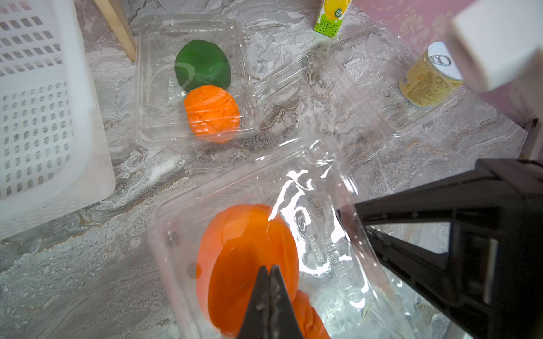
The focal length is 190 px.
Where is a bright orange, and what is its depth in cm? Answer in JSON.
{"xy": [212, 108], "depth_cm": 21.5}
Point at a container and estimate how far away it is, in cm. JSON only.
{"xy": [161, 121], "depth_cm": 26.6}
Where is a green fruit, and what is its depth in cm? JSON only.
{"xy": [202, 66], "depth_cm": 24.0}
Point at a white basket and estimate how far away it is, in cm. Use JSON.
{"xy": [51, 128], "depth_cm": 23.8}
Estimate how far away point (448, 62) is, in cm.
29.1
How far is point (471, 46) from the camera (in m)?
0.071
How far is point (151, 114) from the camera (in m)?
0.269
